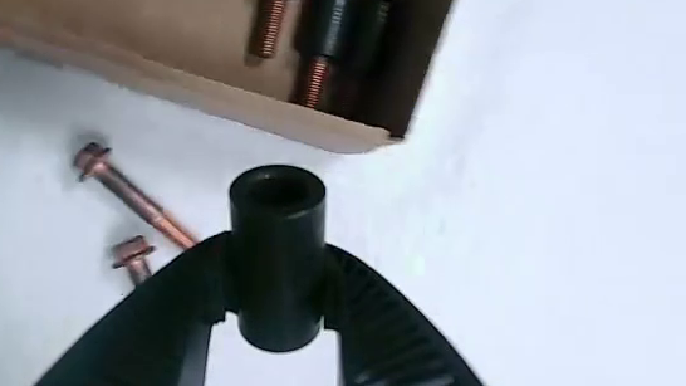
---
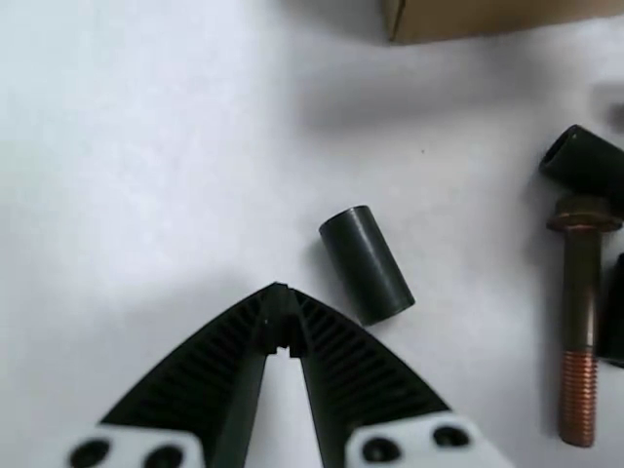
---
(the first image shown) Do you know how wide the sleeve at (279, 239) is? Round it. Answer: About 1 inch.
